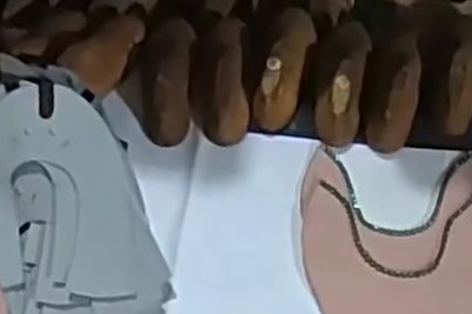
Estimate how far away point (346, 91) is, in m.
0.766
